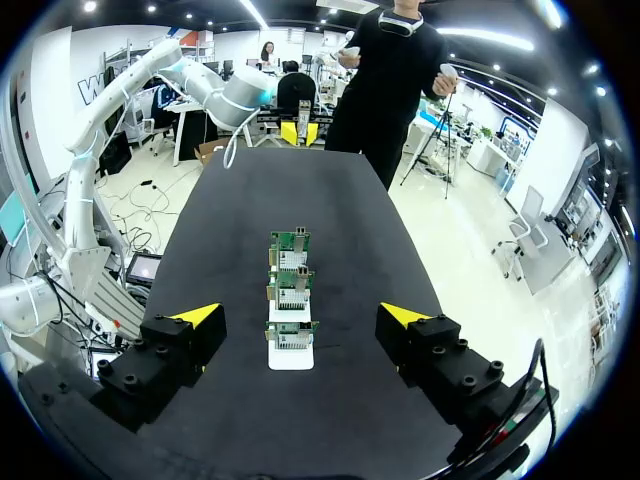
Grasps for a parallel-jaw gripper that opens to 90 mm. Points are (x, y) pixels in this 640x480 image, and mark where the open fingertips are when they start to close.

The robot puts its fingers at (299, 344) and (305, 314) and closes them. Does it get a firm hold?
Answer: Yes

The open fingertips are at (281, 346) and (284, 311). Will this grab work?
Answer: Yes

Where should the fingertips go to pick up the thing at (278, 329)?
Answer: [[259, 329], [323, 325]]

